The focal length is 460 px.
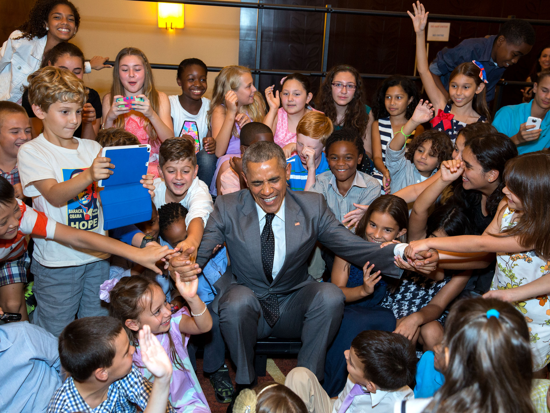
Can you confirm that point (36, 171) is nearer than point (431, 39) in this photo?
Yes

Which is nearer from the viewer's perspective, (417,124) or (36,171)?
(36,171)

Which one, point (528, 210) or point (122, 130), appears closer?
point (528, 210)

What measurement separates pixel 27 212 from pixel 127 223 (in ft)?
1.52

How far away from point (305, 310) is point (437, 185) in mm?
1030

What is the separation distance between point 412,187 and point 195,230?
4.73ft

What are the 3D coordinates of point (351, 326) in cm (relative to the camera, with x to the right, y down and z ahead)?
(41, 64, 242)

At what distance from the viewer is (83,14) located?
6.00m

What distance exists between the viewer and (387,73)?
6.54 metres

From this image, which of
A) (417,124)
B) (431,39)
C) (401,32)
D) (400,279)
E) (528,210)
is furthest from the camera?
(401,32)

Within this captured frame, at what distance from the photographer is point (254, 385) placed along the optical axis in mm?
2406

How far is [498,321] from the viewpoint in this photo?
119 cm

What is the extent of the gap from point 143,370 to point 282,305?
78 centimetres

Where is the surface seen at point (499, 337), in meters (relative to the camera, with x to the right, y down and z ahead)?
(0.58, 0.34, 1.18)

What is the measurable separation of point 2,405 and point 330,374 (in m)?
1.52

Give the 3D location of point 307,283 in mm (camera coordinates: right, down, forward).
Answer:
(177, 419, 2498)

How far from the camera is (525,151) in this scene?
11.8ft

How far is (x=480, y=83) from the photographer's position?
3.37 metres

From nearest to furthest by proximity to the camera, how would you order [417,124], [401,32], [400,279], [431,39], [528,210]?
[528,210], [400,279], [417,124], [431,39], [401,32]

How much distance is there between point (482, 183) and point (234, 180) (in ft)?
5.13

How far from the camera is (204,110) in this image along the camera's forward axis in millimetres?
3710

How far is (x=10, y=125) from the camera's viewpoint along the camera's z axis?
8.73ft

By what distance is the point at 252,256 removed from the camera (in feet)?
7.78
